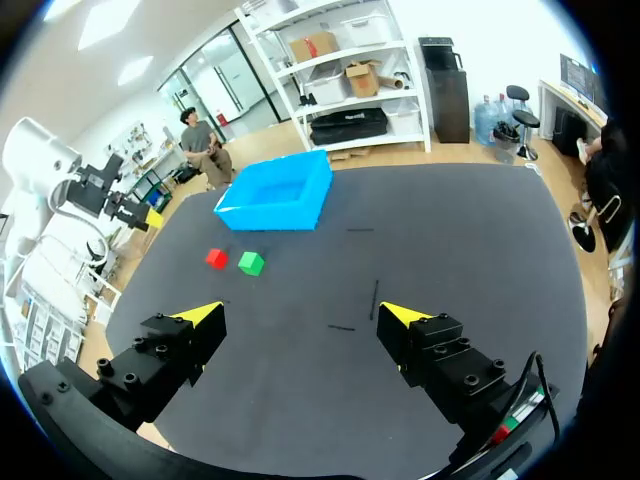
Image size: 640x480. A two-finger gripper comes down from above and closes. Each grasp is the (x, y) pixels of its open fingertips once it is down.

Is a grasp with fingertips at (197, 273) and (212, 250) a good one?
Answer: No

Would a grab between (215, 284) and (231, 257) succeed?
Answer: No

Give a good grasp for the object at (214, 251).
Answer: [[209, 274], [226, 247]]

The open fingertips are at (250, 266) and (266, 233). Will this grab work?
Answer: No

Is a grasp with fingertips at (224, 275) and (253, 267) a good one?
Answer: No

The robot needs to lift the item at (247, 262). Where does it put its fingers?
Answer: [[238, 275], [269, 267]]

